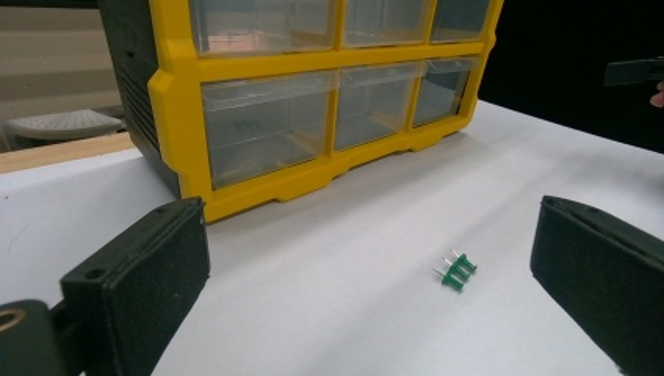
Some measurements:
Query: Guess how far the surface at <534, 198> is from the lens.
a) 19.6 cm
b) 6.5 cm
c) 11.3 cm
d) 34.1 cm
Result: d)
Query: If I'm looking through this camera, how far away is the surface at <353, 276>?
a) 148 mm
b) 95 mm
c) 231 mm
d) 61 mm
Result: c)
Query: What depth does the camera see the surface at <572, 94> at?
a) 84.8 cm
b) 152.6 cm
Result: a)
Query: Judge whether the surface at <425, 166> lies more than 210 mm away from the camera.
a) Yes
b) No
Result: a)
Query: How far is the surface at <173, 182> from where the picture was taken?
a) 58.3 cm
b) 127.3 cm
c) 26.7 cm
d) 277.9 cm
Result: c)
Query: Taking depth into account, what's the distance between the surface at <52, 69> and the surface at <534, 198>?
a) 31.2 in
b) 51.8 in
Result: b)
